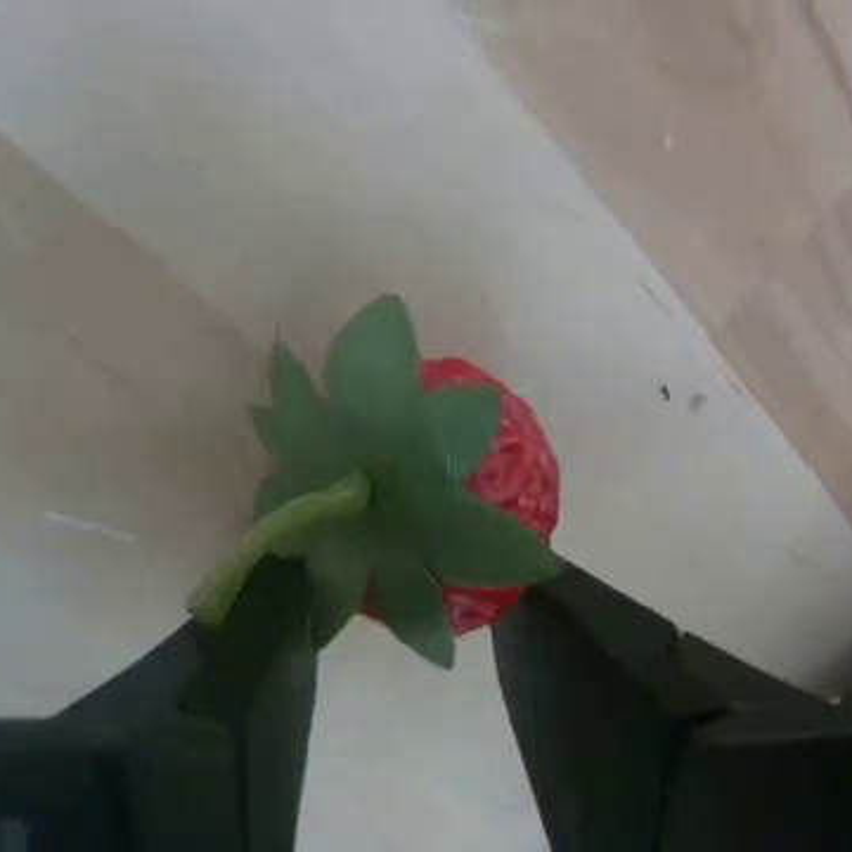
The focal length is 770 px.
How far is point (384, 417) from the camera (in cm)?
8.3
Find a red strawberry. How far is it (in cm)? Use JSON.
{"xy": [514, 481], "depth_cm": 8.3}
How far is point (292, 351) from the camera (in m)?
0.097
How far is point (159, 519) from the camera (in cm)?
10.1
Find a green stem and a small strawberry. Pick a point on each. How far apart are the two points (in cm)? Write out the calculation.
Green stem: pixel (332, 505), depth ≈ 8.3 cm
Small strawberry: pixel (410, 493), depth ≈ 8.2 cm
Gap across the image ≈ 0.8 cm
Depth gap = 8.3 − 8.2 = 0.1 cm
Straight-line distance = √(gap across the image² + depth gap²) = √(0.8² + 0.1²) = 0.8 cm
